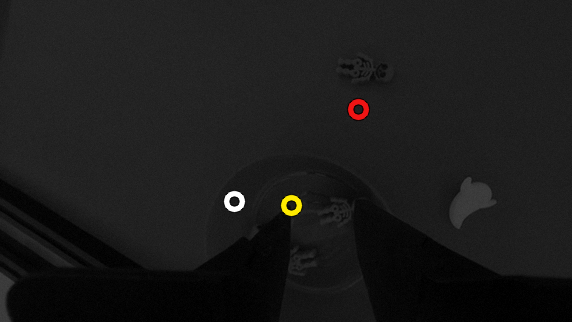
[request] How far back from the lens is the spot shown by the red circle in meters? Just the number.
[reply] 0.190
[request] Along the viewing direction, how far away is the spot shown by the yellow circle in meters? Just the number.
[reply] 0.202
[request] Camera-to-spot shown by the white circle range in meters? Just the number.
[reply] 0.188
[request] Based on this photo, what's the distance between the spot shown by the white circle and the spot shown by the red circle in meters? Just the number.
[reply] 0.101
